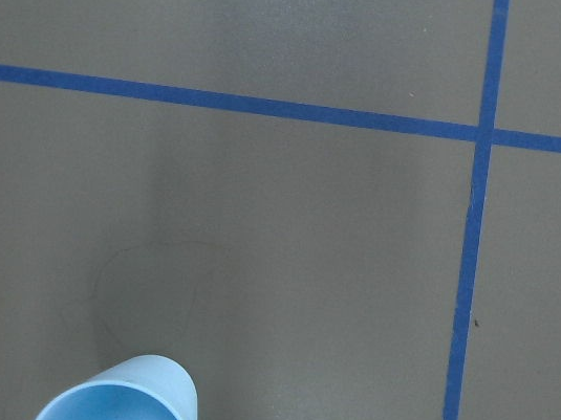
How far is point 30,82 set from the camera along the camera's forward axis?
0.984 ft

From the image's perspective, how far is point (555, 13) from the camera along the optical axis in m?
0.315

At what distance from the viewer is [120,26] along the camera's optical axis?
30.3 centimetres

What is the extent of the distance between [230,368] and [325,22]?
22.6cm

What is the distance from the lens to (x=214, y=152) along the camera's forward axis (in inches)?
11.97

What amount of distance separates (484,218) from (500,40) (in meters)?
0.114

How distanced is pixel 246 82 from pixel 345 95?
0.206 ft

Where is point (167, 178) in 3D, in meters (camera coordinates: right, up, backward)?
(-0.071, 0.020, -0.302)

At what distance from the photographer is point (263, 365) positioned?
0.303 metres

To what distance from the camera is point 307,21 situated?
1.010 ft

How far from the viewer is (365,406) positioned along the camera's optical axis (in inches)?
12.02

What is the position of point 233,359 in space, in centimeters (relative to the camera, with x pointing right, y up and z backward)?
(-3.0, -9.5, -30.2)

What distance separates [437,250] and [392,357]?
0.074 m

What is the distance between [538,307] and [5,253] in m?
0.338

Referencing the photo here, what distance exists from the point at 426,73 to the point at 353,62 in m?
0.047

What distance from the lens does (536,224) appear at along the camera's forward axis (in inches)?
12.29

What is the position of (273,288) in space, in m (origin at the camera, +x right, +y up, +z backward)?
(-0.005, -0.050, -0.304)

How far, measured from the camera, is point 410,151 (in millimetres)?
309
